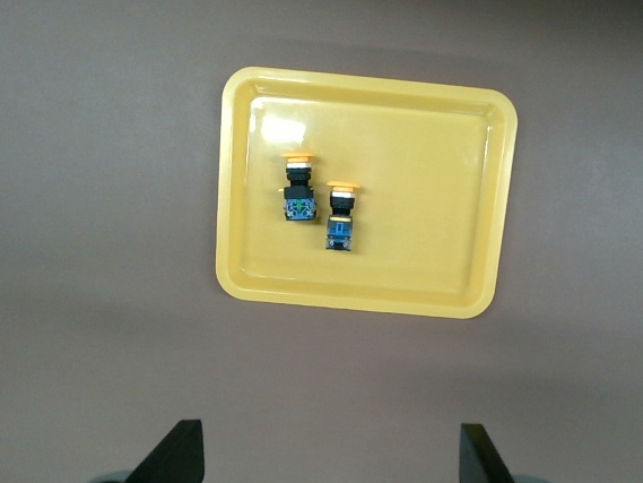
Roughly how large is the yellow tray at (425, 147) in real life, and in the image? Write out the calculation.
Real span ≈ 33.3 cm
Edges: (219, 180), (505, 206)
Apparent span = sqrt((505 - 219)^2 + (206 - 180)^2) = 287 px
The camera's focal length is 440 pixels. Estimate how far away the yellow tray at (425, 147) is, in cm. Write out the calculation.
Distance = focal length * real span / apparent span = 440 * 33.3 / 287 = 51.1 cm
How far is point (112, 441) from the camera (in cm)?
58.1
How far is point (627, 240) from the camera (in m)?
0.540
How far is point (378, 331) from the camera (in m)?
0.557
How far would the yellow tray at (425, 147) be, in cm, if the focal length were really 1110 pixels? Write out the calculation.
Distance = focal length * real span / apparent span = 1110 * 33.3 / 287 = 128.8 cm
